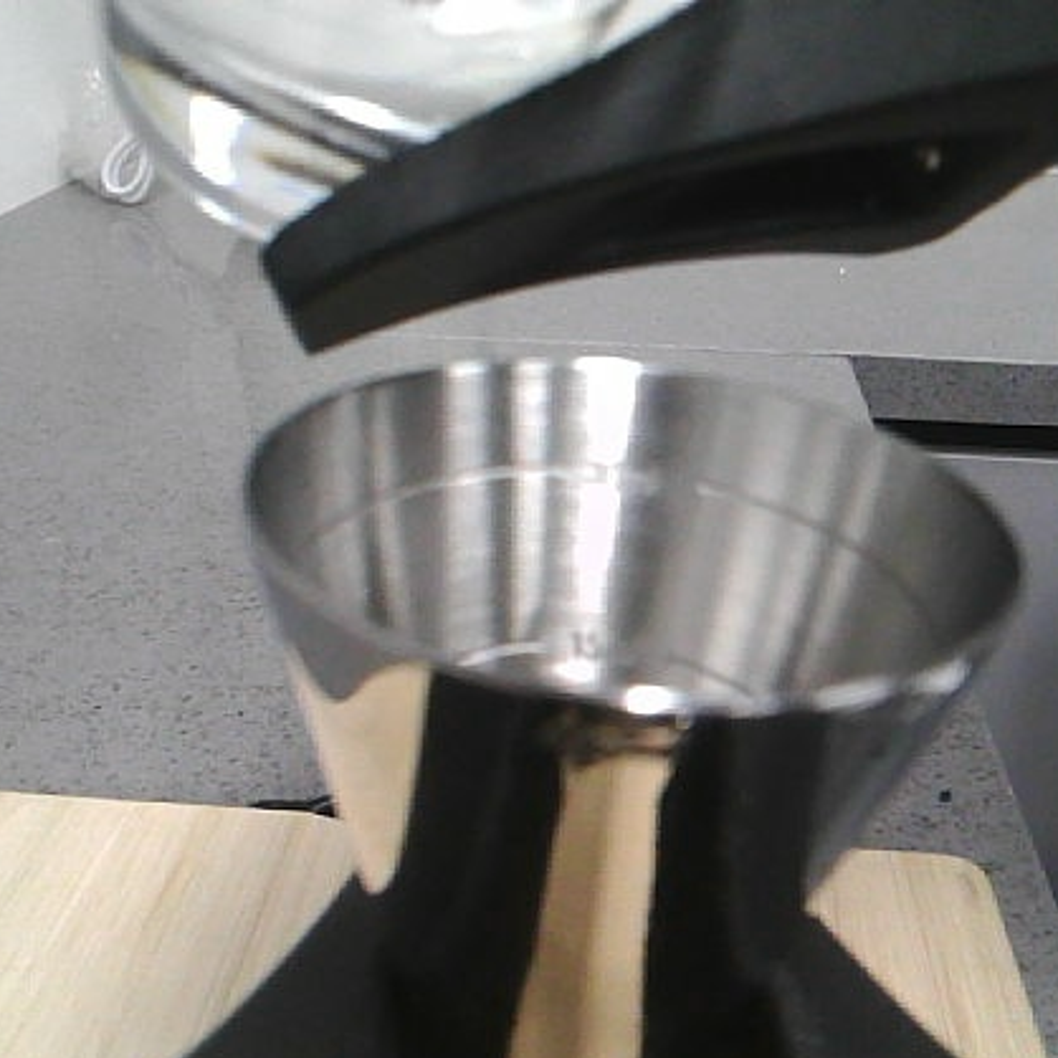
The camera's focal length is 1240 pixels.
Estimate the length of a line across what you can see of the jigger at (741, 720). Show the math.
Physical span ≈ 3.8 cm
Opposite edges: (352, 839), (991, 644)
Span in pixels = sqrt((991 - 352)^2 + (839 - 644)^2) = 668 px
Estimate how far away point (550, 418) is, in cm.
9.3
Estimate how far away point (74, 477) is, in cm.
54.3
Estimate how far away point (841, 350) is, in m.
0.728
